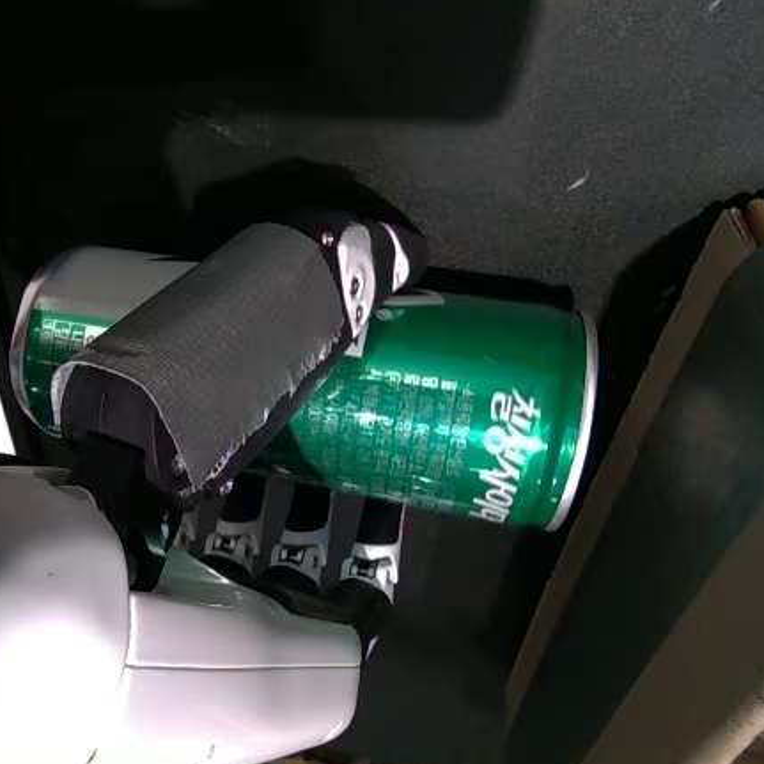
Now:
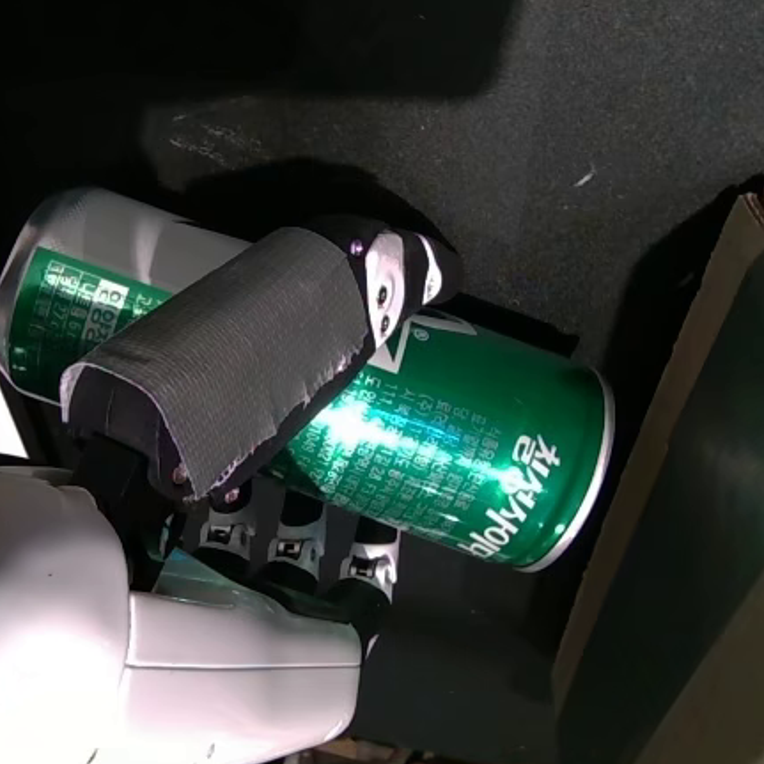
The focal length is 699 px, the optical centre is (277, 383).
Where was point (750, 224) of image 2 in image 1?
[732, 237]
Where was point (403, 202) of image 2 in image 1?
[402, 191]
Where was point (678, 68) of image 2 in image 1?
[675, 80]
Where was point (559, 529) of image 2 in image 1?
moved
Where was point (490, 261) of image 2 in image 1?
[481, 257]
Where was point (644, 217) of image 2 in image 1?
[632, 225]
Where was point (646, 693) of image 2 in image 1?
[597, 694]
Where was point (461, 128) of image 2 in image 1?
[464, 121]
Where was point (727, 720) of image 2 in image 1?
[672, 712]
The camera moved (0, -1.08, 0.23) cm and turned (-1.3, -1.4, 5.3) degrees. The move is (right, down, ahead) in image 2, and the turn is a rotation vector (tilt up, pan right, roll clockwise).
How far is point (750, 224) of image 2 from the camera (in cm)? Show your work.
Match in image 1: (732, 237)
Lens distortion: small
With the camera's turn undone = (732, 237) rotated by (1.3, 1.4, -5.3) degrees = (743, 175)
Parallax in y = 175 - 224 = -49 px
Pixels from centre = 175 - 383 = -208 px
Depth = (focal length * move down - pixels from centre * move ahead) / parallax = (699 * (-1.08) - (-208) * 0.23) / (-49) = (-754.92 - (-47.84)) / (-49) = -707.08 / (-49) = 14.4 cm
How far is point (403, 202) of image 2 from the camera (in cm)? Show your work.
Match in image 1: (402, 191)
Lens distortion: small
With the camera's turn undone = (402, 191) rotated by (1.3, 1.4, -5.3) degrees = (401, 161)
Parallax in y = 161 - 202 = -41 px
Pixels from centre = 161 - 383 = -222 px
Depth = (focal length * move down - pixels from centre * move ahead) / parallax = (699 * (-1.08) - (-222) * 0.23) / (-41) = (-754.92 - (-51.06)) / (-41) = -703.86 / (-41) = 17.2 cm
